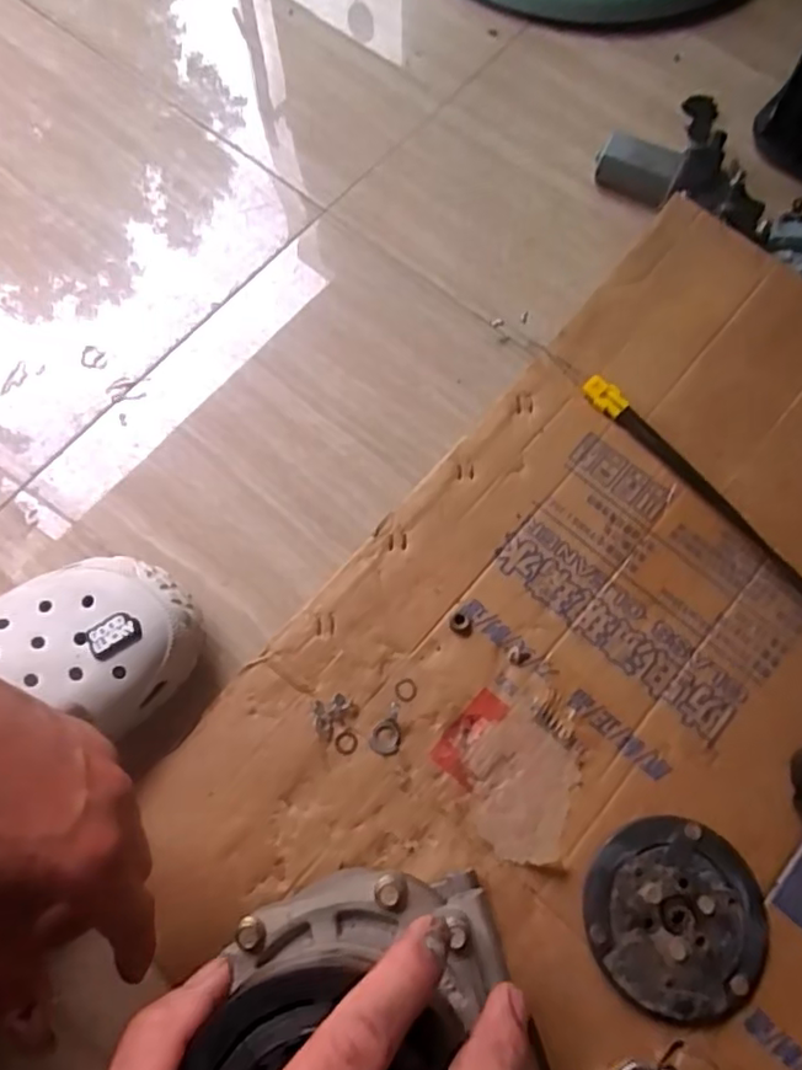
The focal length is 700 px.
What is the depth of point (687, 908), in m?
0.39
